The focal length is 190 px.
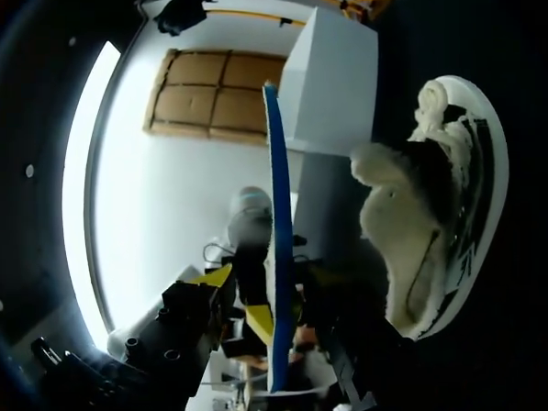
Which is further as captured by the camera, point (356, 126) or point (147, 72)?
point (147, 72)

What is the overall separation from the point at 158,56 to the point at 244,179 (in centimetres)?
157.1

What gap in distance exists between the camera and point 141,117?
4.306ft

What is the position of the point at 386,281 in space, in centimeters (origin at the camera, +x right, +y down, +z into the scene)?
(15.5, 10.6, 22.1)

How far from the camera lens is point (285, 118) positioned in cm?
57.4

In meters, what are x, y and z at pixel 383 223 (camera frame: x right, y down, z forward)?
(0.095, 0.016, 0.149)

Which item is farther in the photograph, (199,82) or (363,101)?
(199,82)

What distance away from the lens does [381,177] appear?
12.0 cm

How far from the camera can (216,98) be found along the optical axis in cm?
127.1

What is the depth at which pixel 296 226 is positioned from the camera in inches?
26.90

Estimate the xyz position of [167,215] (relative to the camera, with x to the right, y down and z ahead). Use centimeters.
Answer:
(-89.1, 8.7, 146.0)

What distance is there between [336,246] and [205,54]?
68.59 inches

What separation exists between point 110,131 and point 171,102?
770mm

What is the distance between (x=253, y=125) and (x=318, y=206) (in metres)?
1.04

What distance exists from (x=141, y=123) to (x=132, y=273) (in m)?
1.43

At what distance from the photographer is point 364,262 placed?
28.2 centimetres

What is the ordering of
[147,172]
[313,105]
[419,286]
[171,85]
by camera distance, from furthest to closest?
[147,172] > [171,85] > [313,105] > [419,286]

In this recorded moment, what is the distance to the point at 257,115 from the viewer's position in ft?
4.32

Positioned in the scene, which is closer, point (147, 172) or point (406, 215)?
point (406, 215)

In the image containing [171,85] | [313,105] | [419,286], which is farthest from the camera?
[171,85]

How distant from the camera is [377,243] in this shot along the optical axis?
15.2 centimetres

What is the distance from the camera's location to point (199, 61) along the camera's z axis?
1.21 meters

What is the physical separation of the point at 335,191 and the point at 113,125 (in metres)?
2.02
